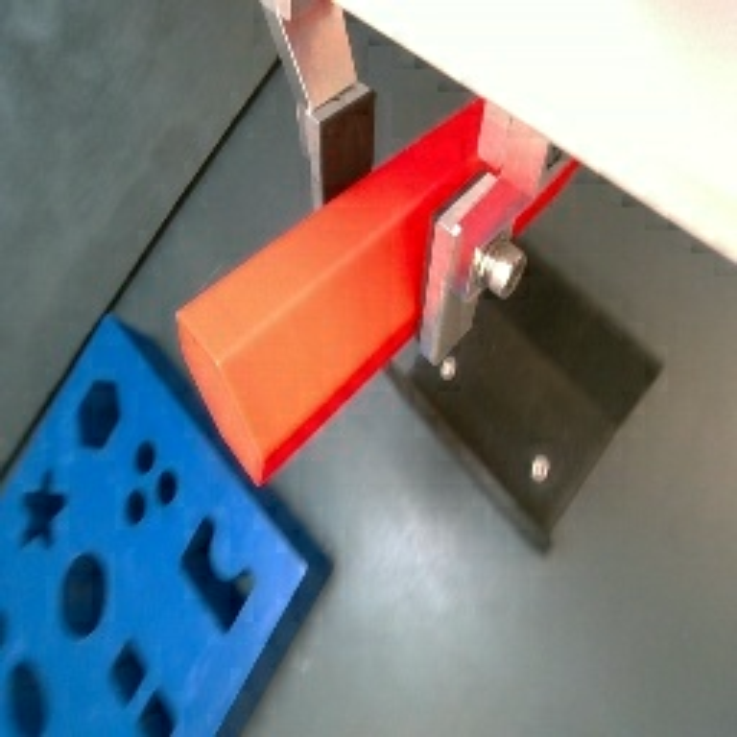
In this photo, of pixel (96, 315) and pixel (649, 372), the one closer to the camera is pixel (649, 372).
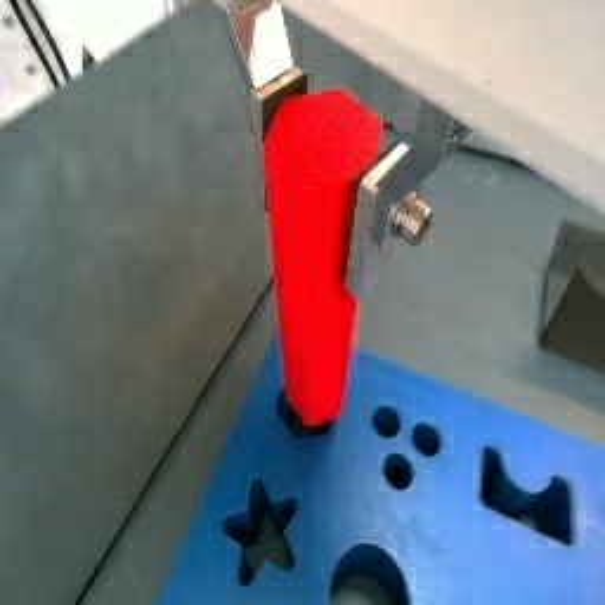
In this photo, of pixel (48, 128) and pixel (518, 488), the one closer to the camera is pixel (518, 488).
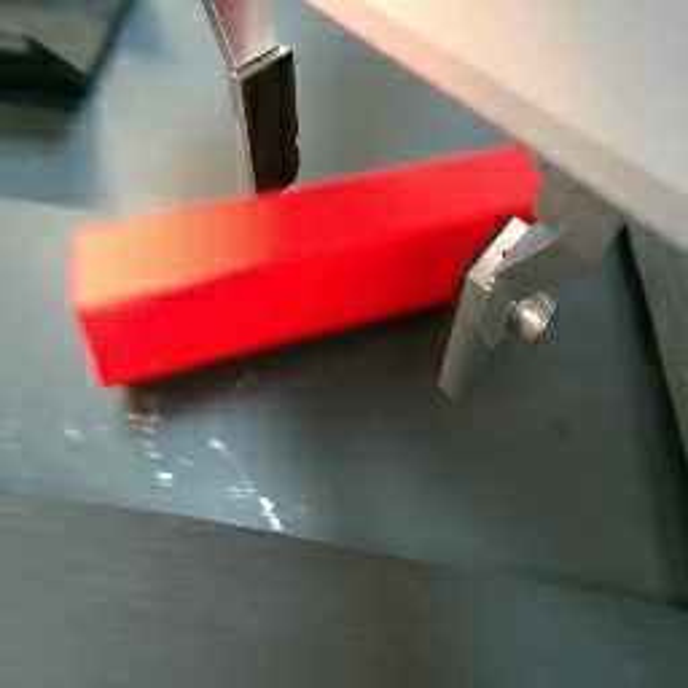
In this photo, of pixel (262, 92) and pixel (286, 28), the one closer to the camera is pixel (262, 92).
